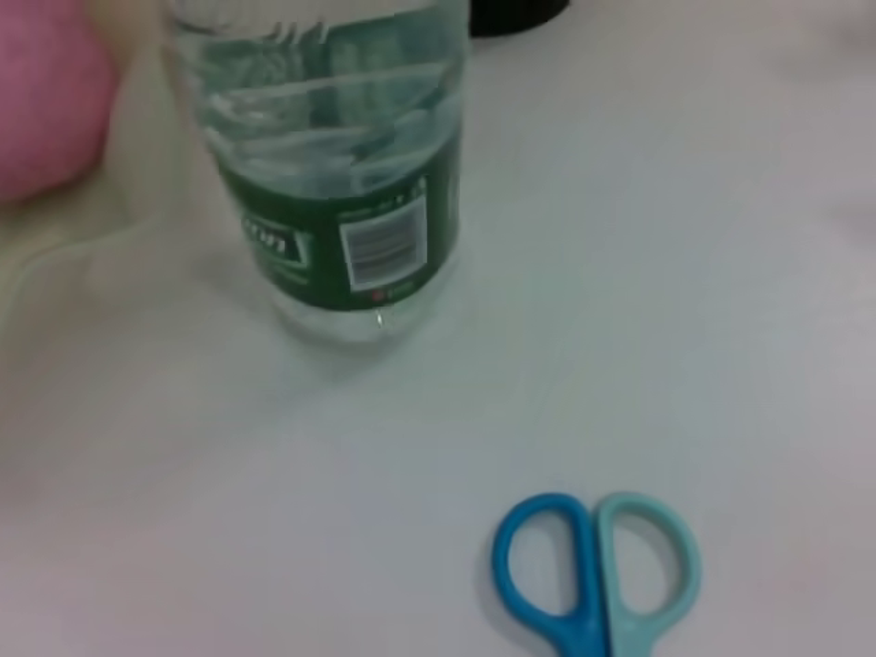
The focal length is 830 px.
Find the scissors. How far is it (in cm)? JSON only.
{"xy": [600, 628], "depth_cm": 21.1}
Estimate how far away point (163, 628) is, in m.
0.216
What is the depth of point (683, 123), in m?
0.281
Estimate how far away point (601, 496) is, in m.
0.229
